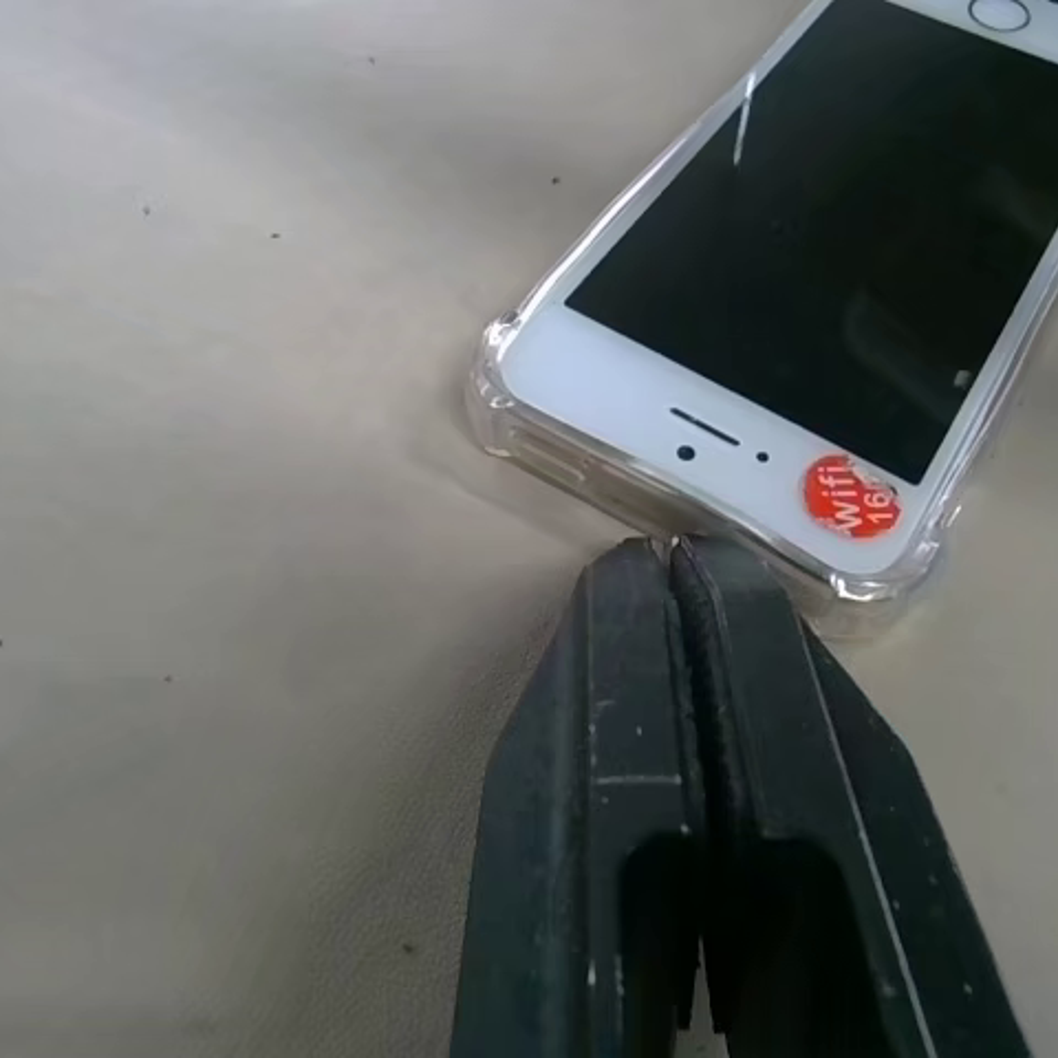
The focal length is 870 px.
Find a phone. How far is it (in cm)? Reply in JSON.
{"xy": [779, 342], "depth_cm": 11.5}
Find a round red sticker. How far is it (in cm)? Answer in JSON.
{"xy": [847, 501], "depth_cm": 10.5}
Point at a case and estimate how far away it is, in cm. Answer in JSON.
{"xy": [843, 605], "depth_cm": 10.1}
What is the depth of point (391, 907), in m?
0.085
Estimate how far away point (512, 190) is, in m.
0.136
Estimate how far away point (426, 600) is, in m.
0.104
